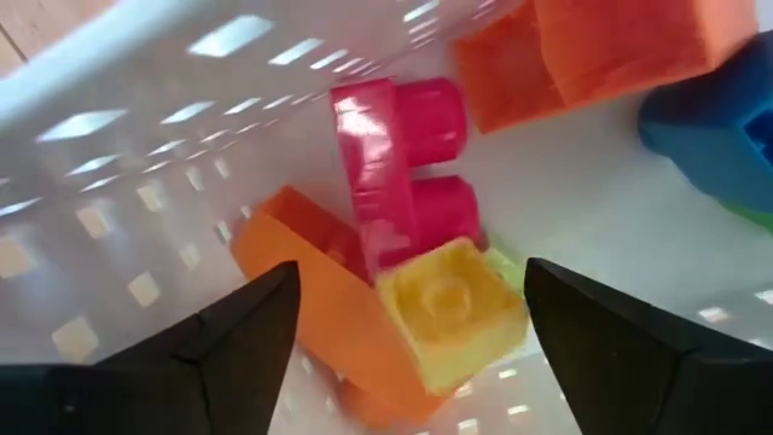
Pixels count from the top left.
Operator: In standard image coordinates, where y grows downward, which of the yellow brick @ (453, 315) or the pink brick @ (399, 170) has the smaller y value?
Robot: The pink brick.
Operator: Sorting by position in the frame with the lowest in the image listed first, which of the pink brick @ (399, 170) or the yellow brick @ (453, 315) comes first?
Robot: The yellow brick.
